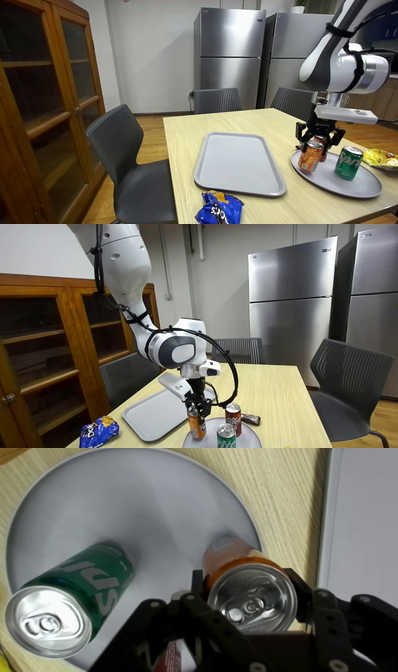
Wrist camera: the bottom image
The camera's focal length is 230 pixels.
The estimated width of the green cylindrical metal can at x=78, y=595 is 5.9 centimetres.
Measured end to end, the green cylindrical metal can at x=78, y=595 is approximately 11.2 centimetres.
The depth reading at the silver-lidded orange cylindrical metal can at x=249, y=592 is 14.3 centimetres.
